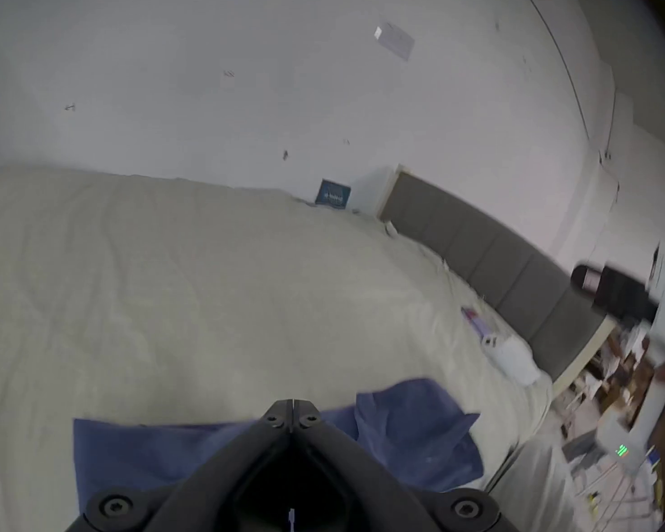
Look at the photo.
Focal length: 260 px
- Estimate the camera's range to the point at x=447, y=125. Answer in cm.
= 135.8
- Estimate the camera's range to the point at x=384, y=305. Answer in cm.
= 56.6
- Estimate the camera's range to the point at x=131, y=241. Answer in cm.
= 38.1
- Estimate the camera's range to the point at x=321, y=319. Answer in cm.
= 43.7
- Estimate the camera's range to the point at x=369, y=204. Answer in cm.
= 142.7
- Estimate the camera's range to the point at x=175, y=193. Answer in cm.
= 68.2
